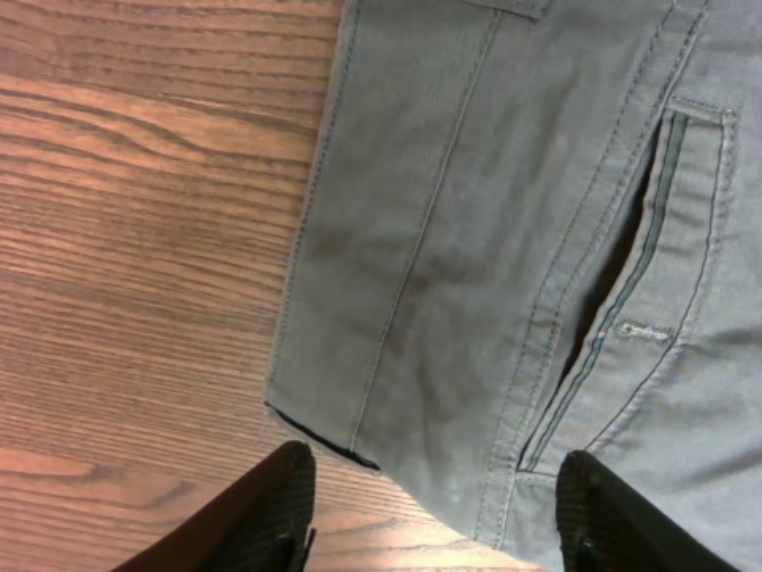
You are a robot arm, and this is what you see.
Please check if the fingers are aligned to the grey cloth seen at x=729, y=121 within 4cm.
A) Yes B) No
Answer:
B) No
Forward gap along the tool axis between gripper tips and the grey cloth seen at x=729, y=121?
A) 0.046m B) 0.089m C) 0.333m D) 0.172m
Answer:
B) 0.089m
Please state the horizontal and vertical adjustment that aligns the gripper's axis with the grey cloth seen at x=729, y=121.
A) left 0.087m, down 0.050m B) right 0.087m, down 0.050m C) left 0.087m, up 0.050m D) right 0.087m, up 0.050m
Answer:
D) right 0.087m, up 0.050m
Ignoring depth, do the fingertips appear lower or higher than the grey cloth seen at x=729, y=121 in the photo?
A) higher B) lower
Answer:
B) lower
